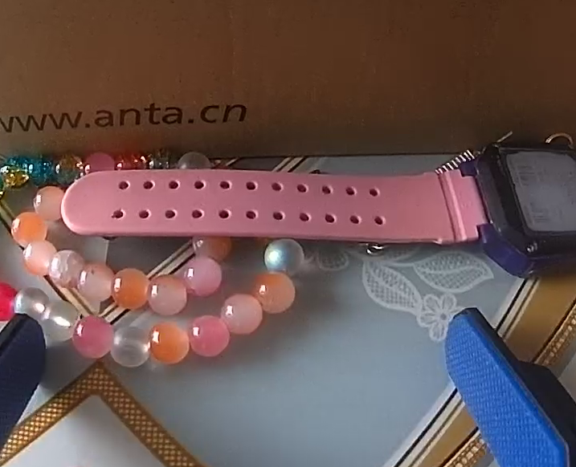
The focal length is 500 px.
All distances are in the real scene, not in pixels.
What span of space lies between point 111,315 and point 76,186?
0.156 feet

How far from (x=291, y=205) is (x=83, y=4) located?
0.092 m

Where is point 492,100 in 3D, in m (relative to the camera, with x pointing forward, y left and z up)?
(0.170, -0.077, 0.048)

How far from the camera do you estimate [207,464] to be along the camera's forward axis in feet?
0.457

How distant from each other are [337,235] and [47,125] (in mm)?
113

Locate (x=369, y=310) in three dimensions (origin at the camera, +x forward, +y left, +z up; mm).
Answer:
(168, -28, -26)

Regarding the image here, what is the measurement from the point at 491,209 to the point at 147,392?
0.439ft

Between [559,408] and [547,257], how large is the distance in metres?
0.086

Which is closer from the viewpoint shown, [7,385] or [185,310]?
[7,385]

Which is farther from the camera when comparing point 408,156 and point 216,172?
point 408,156

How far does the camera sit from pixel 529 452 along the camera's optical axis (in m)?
0.086

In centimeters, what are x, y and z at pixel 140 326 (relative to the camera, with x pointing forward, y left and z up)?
(15.5, 4.7, -3.1)

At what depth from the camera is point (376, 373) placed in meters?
0.157

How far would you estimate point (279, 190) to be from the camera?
169 mm

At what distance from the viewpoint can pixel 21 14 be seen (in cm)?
12.2

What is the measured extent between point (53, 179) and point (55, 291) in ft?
0.154

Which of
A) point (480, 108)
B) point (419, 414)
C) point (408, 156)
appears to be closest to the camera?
point (419, 414)

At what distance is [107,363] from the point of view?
0.152 meters

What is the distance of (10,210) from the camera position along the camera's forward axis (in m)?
0.176

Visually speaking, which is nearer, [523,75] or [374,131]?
[523,75]

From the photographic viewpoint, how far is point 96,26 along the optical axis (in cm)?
13.1

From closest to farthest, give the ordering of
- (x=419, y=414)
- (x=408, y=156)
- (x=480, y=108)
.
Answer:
(x=419, y=414), (x=480, y=108), (x=408, y=156)

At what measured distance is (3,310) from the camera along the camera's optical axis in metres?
0.149
